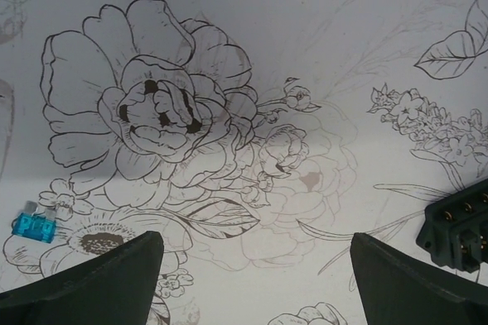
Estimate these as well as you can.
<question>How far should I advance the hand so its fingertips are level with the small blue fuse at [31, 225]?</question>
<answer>about 18mm</answer>
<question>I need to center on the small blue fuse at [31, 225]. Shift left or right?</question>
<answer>left</answer>
